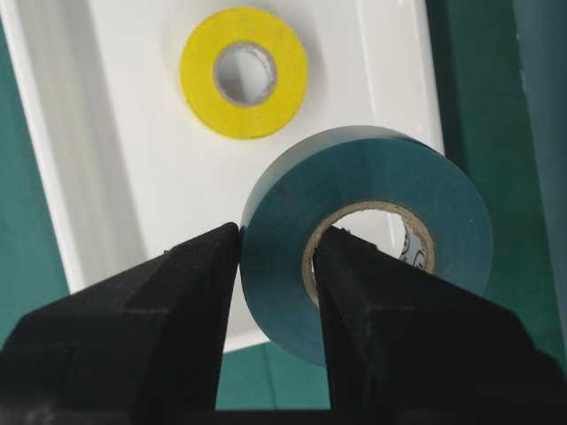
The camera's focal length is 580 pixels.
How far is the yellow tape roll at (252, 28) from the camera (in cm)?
32.8
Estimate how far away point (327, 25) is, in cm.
35.5
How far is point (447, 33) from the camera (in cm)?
37.4
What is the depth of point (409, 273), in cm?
10.9
